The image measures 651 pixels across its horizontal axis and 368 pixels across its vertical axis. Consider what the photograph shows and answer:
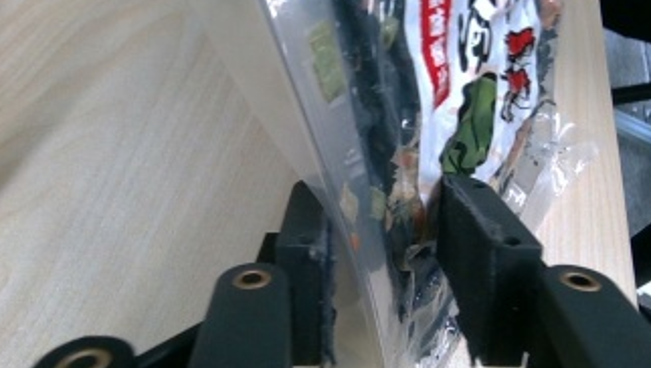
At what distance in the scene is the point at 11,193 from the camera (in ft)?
0.480

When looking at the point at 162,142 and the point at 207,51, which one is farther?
the point at 207,51

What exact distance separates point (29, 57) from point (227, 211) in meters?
0.097

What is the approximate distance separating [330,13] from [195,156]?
0.108 m

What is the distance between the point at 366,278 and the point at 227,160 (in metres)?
0.096

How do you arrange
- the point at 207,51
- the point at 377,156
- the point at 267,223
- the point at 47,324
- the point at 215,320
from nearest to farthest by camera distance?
the point at 215,320, the point at 377,156, the point at 47,324, the point at 267,223, the point at 207,51

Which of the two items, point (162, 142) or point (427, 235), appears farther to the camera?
point (162, 142)

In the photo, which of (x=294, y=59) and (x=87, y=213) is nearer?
(x=294, y=59)

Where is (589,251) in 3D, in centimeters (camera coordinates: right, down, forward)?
(12.1, 3.1, 19.4)

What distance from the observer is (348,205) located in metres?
0.087

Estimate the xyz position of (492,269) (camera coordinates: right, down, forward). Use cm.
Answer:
(2.8, 1.4, 7.1)

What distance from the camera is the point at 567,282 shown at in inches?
2.60

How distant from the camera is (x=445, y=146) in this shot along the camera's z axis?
0.339 ft

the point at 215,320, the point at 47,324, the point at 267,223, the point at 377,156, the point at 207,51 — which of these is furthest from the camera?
the point at 207,51

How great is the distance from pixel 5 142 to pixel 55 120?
0.055 ft

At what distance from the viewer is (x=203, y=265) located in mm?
150

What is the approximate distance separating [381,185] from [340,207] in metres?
0.011

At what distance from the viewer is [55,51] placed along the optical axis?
0.577 feet

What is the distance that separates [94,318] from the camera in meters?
0.135

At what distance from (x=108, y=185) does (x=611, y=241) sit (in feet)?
0.713

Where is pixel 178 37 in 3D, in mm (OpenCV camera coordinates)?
(-64, -64, 195)

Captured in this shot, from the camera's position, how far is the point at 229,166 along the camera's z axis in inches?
6.70

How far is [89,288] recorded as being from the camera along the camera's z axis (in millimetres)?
138
